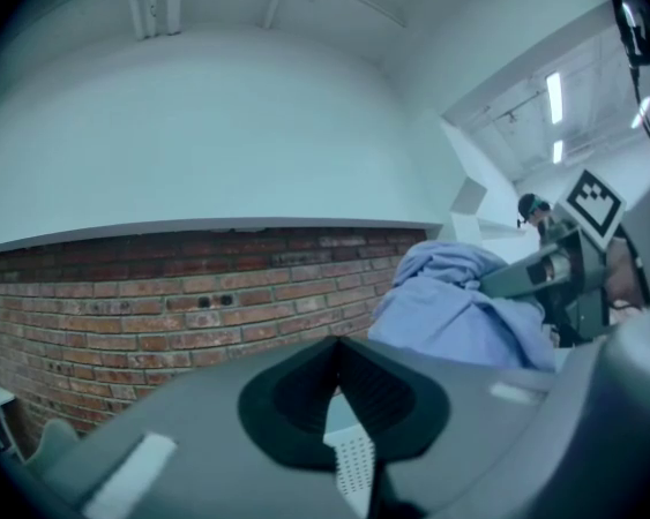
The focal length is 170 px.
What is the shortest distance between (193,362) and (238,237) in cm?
44.5

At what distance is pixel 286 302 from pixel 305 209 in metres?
0.326

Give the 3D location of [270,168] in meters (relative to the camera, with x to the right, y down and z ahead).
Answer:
(-0.173, -0.285, 0.499)

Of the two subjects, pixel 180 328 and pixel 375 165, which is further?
pixel 375 165

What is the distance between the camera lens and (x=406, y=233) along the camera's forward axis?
0.905m

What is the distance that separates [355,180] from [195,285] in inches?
26.59

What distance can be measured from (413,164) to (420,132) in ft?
0.950

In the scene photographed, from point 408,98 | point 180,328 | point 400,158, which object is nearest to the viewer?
point 180,328

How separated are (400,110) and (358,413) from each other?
1518 millimetres

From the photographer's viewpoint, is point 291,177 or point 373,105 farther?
point 373,105

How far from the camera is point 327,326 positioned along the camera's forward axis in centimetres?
64.0

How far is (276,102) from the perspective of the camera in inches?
21.29

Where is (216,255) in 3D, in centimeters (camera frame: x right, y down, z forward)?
(-36.1, -1.2, 53.0)

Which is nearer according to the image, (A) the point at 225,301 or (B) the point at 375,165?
(A) the point at 225,301

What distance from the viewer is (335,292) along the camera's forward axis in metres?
0.678

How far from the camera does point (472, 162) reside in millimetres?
803

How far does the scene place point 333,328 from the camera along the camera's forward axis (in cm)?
64.7

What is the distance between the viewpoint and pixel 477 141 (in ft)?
6.338

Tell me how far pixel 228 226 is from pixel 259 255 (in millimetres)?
144

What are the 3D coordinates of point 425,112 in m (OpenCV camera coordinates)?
(0.630, -0.935, 0.794)

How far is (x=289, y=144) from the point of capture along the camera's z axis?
0.536 metres

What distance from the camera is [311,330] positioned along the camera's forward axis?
613 millimetres

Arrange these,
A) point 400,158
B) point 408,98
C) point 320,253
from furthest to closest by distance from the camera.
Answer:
point 408,98 → point 400,158 → point 320,253
